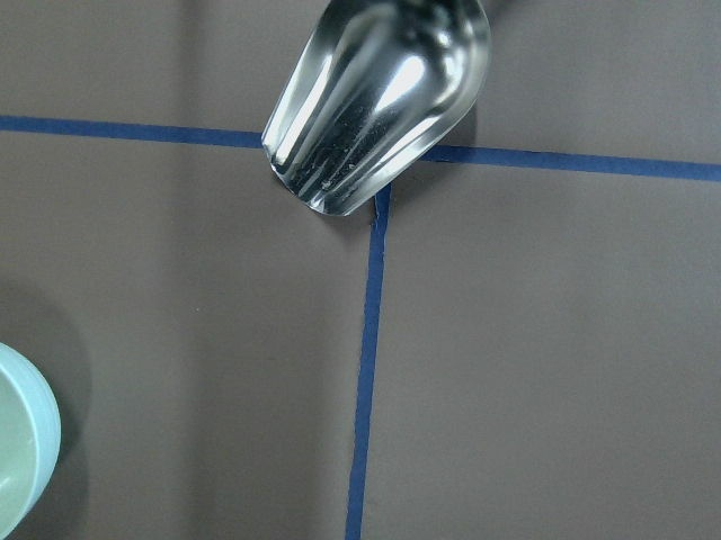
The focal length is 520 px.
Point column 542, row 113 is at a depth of 31.9 centimeters.
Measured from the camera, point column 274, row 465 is 34.1 centimeters away.
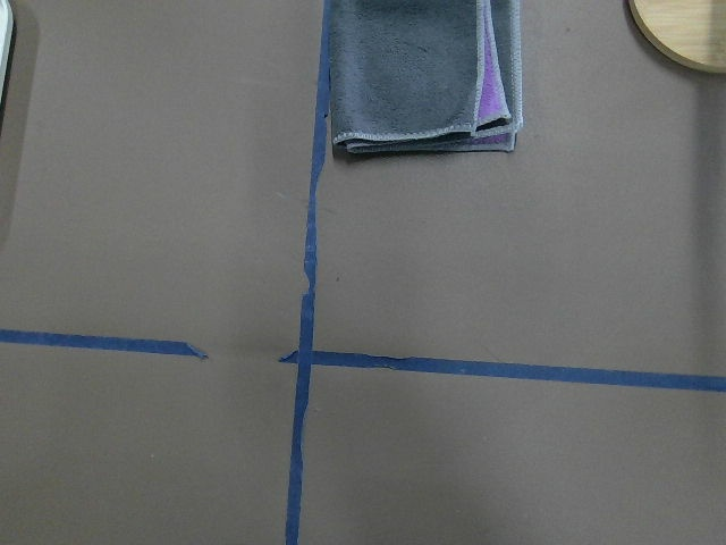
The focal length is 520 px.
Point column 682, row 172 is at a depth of 36.0 centimeters.
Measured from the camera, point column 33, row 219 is 41.3 centimeters away.
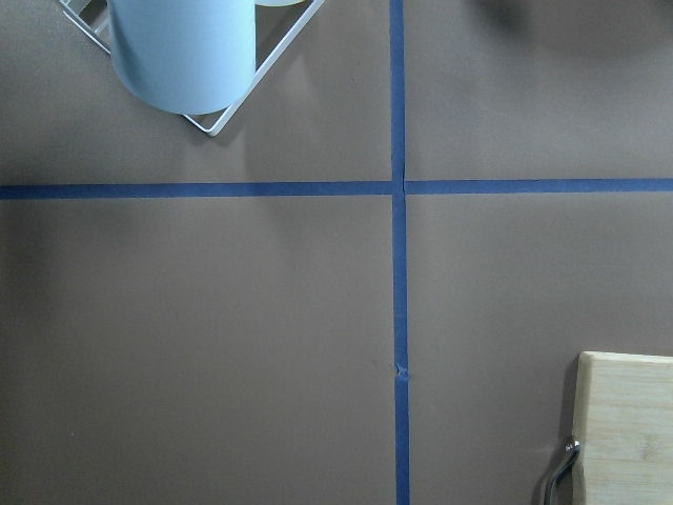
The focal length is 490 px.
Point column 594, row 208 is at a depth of 35.9 centimeters.
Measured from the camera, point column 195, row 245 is 35.0 centimeters away.
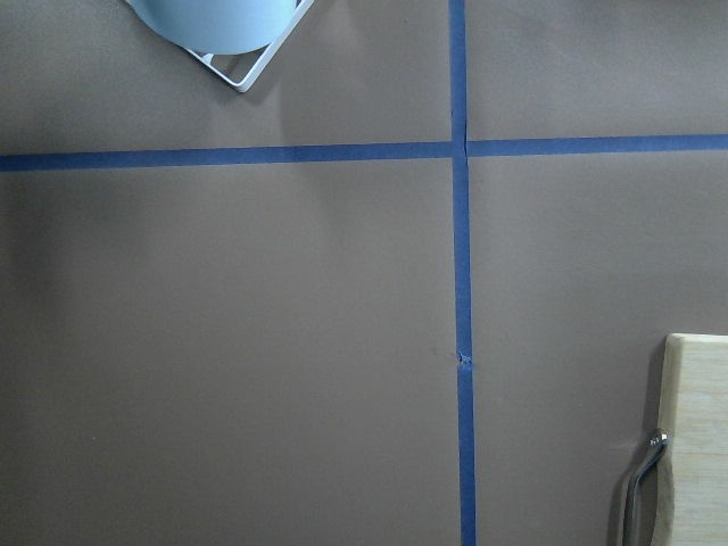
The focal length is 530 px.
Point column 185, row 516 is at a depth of 34.0 centimeters.
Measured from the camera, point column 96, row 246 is 32.7 centimeters away.
